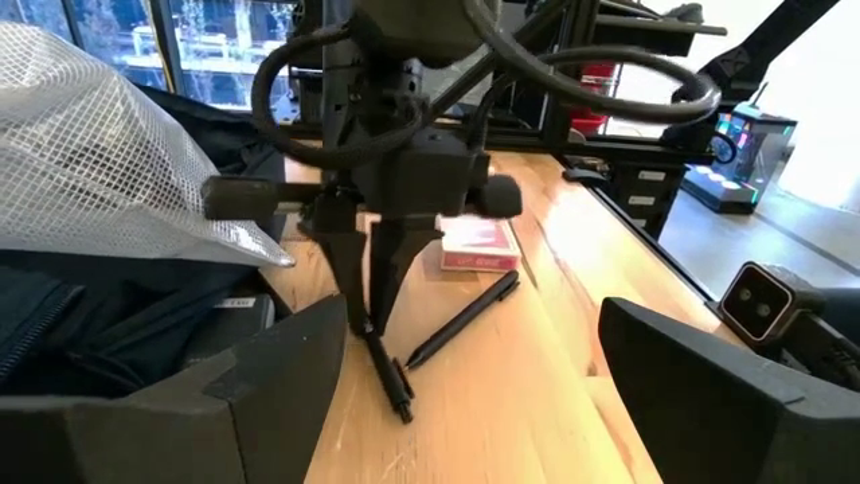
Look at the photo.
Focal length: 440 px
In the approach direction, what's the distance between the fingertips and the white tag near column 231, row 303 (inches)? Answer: 5.7
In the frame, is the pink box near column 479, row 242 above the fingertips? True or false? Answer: True.
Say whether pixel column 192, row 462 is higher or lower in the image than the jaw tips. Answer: Lower.
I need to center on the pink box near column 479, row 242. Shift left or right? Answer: right
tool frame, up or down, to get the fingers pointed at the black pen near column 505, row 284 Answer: down
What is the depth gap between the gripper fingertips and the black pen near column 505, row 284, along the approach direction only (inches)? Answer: 8.6
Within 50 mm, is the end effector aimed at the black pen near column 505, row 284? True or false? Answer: False.
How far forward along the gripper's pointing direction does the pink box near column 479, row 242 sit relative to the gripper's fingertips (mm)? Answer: 264
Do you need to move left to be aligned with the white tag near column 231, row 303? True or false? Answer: True.
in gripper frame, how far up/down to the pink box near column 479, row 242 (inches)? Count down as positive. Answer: 2.8
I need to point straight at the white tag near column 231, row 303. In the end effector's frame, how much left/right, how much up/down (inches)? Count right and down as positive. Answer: [-5.4, 2.8]
